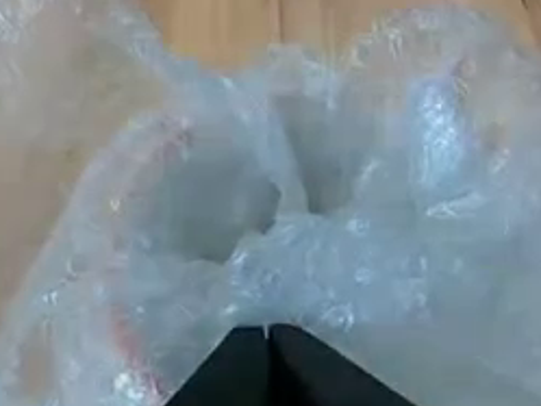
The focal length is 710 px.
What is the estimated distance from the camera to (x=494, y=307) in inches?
5.03

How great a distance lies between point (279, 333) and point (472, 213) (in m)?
0.05

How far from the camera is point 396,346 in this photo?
0.395 feet

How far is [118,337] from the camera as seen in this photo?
120 millimetres

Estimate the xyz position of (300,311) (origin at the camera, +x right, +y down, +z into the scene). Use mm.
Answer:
(5, 18, 120)

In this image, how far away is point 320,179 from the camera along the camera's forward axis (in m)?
0.14

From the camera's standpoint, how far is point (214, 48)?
31.0 centimetres

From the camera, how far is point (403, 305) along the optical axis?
0.402ft

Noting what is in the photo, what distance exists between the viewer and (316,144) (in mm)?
142

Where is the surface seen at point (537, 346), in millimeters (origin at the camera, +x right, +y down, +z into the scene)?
(47, 25, 127)

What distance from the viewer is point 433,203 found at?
0.435ft

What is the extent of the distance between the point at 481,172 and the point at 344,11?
21.4 cm

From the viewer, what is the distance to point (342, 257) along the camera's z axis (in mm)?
123

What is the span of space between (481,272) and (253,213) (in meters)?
0.04

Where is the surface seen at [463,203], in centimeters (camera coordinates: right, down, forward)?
(3.5, 0.0, 13.2)
